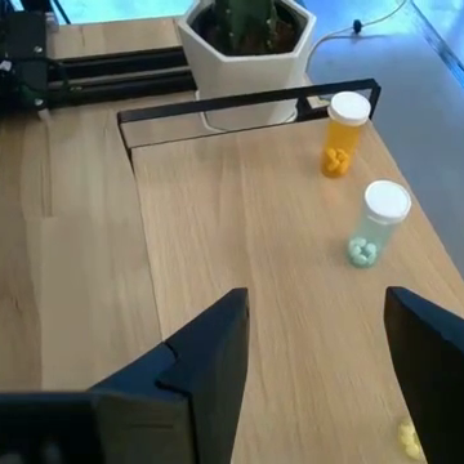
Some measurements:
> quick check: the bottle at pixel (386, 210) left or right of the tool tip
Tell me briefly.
From what I can see, right.
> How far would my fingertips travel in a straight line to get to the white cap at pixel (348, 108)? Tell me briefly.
Around 19.2 cm to the white cap at pixel (348, 108).
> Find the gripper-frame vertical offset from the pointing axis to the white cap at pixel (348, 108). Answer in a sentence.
The gripper's vertical error to the white cap at pixel (348, 108), expressed in its own frame, is 3.5 cm up.
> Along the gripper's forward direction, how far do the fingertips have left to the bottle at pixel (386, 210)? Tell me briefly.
About 11.9 cm, forward only.
